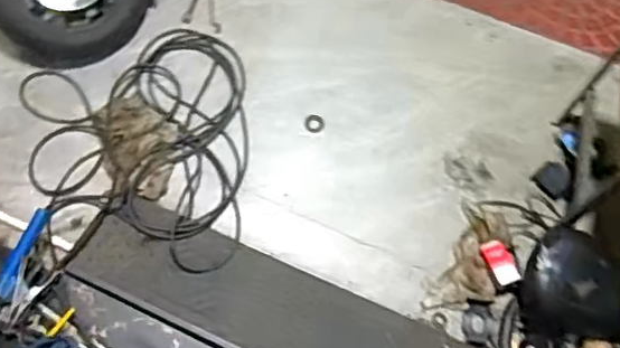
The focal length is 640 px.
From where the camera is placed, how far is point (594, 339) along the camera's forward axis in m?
1.475

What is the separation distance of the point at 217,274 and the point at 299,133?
435 mm

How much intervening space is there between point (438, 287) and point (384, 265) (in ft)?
0.475

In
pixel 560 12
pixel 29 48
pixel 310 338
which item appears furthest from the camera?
pixel 560 12

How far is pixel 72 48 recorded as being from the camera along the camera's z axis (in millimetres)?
1756

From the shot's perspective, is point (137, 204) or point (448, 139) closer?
point (137, 204)

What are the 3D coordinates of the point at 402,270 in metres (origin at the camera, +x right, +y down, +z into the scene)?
(0.217, 0.227, 1.534)

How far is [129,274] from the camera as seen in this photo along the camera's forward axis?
1431mm

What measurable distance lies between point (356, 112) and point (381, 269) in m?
0.423

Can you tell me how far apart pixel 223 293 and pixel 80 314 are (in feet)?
1.035

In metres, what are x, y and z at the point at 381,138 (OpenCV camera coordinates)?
(0.182, -0.092, 1.658)

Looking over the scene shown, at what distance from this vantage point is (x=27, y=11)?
167.2 cm

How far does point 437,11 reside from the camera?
6.076 ft

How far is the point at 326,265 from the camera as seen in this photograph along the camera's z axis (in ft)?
5.034

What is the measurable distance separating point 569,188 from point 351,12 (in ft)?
2.471

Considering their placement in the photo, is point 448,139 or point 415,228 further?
point 448,139

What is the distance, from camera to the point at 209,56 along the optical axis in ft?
5.637

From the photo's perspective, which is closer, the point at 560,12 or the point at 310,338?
the point at 310,338

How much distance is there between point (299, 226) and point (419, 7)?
75.8 centimetres

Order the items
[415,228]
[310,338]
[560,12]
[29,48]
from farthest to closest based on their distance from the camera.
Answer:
[560,12] → [29,48] → [415,228] → [310,338]

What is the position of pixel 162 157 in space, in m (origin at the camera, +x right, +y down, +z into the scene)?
(-0.372, -0.042, 1.594)

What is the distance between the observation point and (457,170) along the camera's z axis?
169.5cm

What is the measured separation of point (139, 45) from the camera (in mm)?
1732
